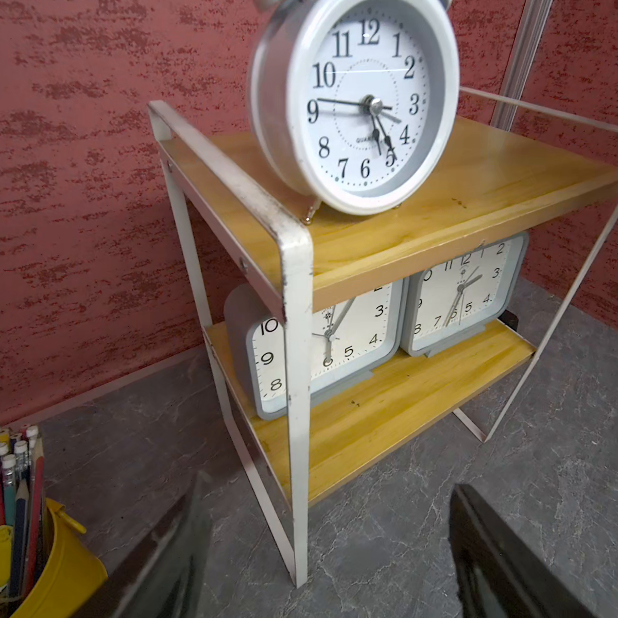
Report the distance the yellow bucket seen at (75, 573) lies ahead of the fingertips along the gripper's heading. In millimeters, please. Format: JSON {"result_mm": 96}
In the robot's wrist image, does the tool tip move up or down to aim at the yellow bucket seen at (75, 573)? Format: JSON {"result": "down"}
How far should you strafe to line up with the yellow bucket seen at (75, 573), in millimeters? Format: JSON Use signs: + is left. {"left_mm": 203}
